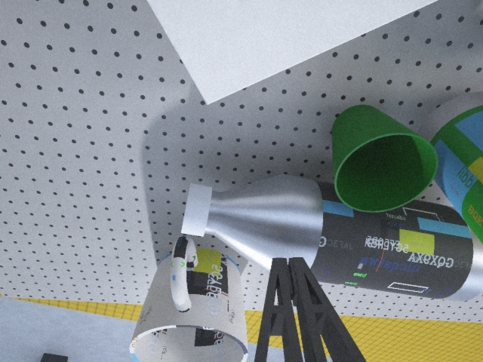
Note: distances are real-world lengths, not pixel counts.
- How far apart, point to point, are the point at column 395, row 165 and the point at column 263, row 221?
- 3.2 inches
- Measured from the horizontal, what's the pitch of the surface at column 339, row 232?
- 45°
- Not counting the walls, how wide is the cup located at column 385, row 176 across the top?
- 1.8 inches
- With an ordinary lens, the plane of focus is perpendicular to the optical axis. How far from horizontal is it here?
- 38°
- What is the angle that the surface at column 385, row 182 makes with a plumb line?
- 11°
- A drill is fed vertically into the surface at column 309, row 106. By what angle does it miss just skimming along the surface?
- 90°
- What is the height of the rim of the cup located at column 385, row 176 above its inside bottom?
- 1.8 inches
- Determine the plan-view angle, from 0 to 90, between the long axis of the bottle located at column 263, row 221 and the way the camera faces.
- 76°
